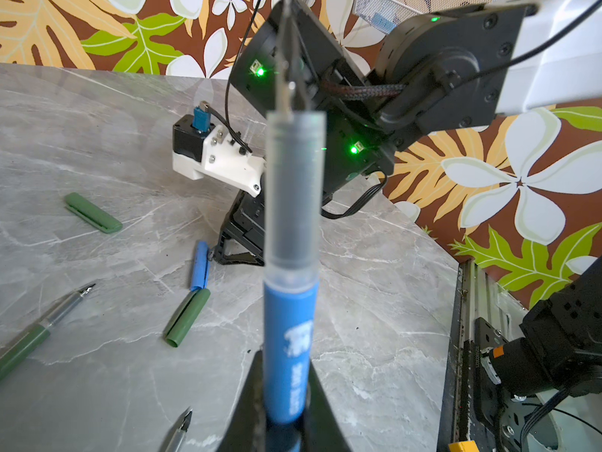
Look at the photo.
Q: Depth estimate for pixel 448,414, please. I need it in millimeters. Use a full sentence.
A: From the lens, pixel 448,414 is about 336 millimeters away.
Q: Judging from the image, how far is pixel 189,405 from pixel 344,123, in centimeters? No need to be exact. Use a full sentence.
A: The segment joining pixel 189,405 and pixel 344,123 has a length of 24 centimeters.
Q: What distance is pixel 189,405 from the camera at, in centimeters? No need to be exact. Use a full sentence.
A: Pixel 189,405 is at a depth of 20 centimeters.
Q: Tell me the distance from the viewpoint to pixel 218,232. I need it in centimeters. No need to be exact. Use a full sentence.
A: The camera sees pixel 218,232 at a depth of 32 centimeters.
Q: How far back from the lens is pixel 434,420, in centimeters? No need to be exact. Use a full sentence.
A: From where the picture was taken, pixel 434,420 is about 32 centimeters away.
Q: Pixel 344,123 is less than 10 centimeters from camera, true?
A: No.
